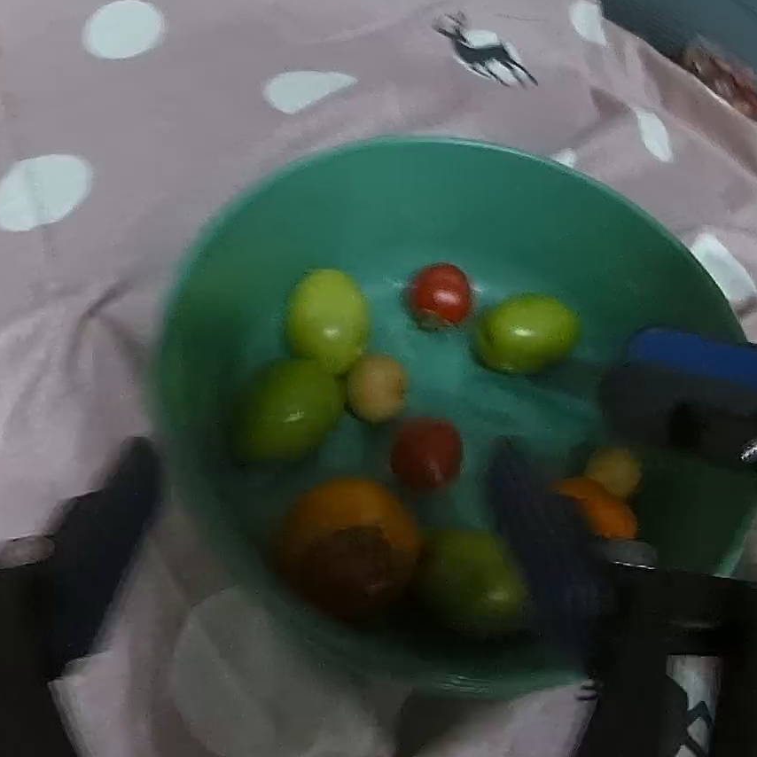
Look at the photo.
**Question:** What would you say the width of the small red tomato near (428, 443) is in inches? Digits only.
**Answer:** 1.0

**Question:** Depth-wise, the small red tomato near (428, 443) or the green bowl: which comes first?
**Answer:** small red tomato

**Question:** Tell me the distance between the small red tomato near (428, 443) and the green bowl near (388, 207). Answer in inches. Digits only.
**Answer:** 4.1

